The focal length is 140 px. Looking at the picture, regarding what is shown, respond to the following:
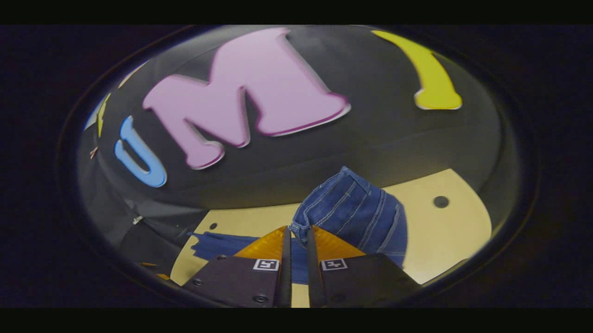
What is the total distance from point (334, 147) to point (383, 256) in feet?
0.799

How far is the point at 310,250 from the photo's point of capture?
96 mm

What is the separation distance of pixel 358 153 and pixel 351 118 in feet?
0.320

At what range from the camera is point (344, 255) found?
0.271ft

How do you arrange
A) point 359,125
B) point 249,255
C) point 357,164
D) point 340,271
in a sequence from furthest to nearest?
point 357,164
point 359,125
point 249,255
point 340,271

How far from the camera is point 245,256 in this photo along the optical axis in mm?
80

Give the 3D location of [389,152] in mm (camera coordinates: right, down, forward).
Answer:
(218, -66, 268)

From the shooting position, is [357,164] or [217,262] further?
[357,164]

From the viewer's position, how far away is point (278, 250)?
0.095 m

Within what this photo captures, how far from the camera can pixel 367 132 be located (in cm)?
23.3

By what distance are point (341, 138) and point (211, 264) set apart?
0.923 ft

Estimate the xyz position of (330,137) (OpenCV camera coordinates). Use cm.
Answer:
(6.3, -8.7, 25.0)

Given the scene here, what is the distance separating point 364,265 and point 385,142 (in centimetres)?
28.0

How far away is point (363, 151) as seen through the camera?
0.273 metres

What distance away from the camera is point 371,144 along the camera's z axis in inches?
10.06

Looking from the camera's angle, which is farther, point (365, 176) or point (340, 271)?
point (365, 176)

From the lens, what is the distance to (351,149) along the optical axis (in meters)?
0.272
